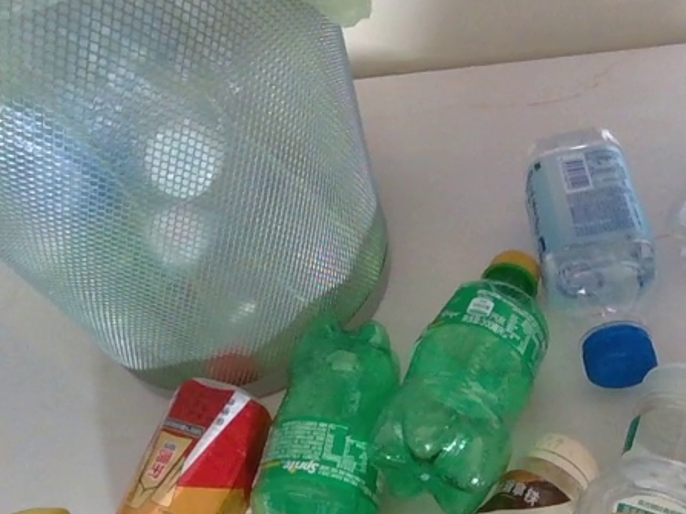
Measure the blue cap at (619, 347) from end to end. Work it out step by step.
True size ≈ 3.3 cm
Opposite edges: (619, 322), (619, 387)
Size in the image = 387 − 322 = 65 px
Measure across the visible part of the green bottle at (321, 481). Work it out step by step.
True size ≈ 5.4 cm
Opposite edges: (262, 472), (378, 491)
Size in the image = √((378 − 262)² + (491 − 472)²) = 118 px
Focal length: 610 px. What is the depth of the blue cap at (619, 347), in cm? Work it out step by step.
Depth = focal length × true size / size in the image = 610 × 3.3 / 65 = 31.0 cm
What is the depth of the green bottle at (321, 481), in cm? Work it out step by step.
Depth = focal length × true size / size in the image = 610 × 5.4 / 118 = 27.9 cm
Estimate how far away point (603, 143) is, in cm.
35.1
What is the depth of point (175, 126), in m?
0.234
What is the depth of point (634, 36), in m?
0.512
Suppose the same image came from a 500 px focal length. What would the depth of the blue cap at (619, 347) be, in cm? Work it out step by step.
Depth = focal length × true size / size in the image = 500 × 3.3 / 65 = 25.4 cm
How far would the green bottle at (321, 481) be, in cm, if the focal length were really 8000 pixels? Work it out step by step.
Depth = focal length × true size / size in the image = 8000 × 5.4 / 118 = 366.1 cm
